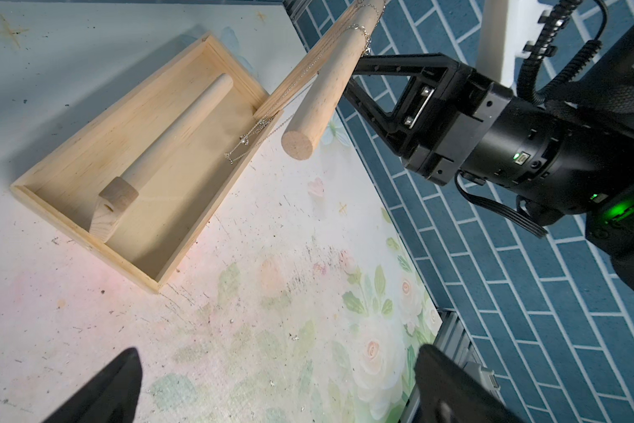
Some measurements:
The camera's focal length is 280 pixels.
Would the dowel at (119, 194) remain out ahead of the end effector after it moves 0.2 meters forward? Yes or no?
No.
how far is the dowel at (119, 194) off the gripper centerline, left or right, in metres?
left by 0.097
Compute the up-down displacement of the dowel at (119, 194) from the gripper's pointing axis in the end effector's frame. I need it in metres.
up by 0.009
